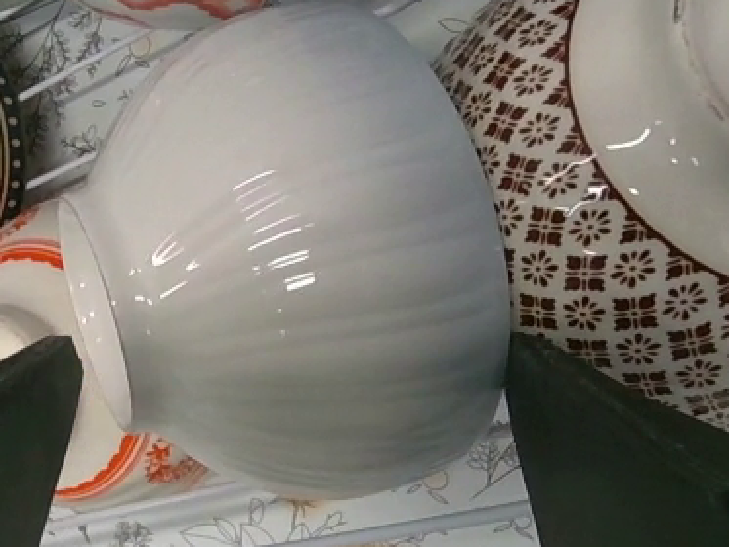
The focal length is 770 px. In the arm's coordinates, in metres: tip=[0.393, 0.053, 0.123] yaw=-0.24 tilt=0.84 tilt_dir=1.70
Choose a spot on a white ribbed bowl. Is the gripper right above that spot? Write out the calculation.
White ribbed bowl: at (298, 239)
Going straight down, the gripper lands at: (290, 355)
Error right in the image ≈ 0.008 m
Error up in the image ≈ 0.023 m
Image right, in the arm's axes = (cos(yaw), sin(yaw)) = (cos(-0.24), sin(-0.24)) = (0.971, -0.238)
Image up, in the arm's axes = (-sin(yaw), cos(yaw)) = (0.238, 0.971)
Move = error right × image right + error up × image up = 0.008 × (0.971, -0.238) + 0.023 × (0.238, 0.971) = (0.013, 0.020) m
Target = tip + move = (0.393, 0.053) + (0.013, 0.020) = (0.406, 0.073) m
Distance to move = √(0.013² + 0.020²) = 0.024 m
Lined up (within 0.02 m)? 0.024 ≥ 0.02, so no
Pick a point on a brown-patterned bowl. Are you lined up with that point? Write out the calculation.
Brown-patterned bowl: at (649, 151)
Going straight down, the gripper lands at: (290, 355)
Error right in the image ≈ 0.062 m
Error up in the image ≈ 0.039 m
Image right, in the arm's axes = (cos(yaw), sin(yaw)) = (cos(-0.24), sin(-0.24)) = (0.971, -0.238)
Image up, in the arm's axes = (-sin(yaw), cos(yaw)) = (0.238, 0.971)
Move = error right × image right + error up × image up = 0.062 × (0.971, -0.238) + 0.039 × (0.238, 0.971) = (0.069, 0.023) m
Target = tip + move = (0.393, 0.053) + (0.069, 0.023) = (0.462, 0.076) m
Distance to move = √(0.069² + 0.023²) = 0.073 m
Lined up (within 0.02 m)? 0.073 ≥ 0.02, so no
